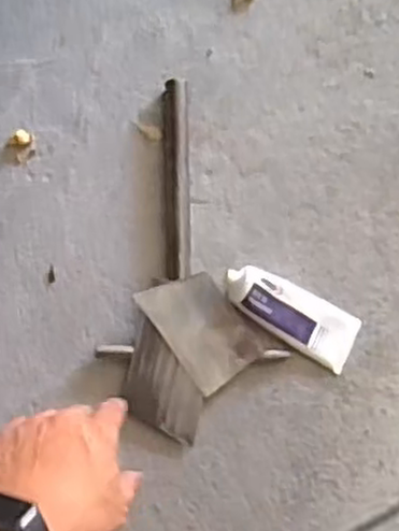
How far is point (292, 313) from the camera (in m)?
0.744
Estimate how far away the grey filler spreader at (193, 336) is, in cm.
74.9
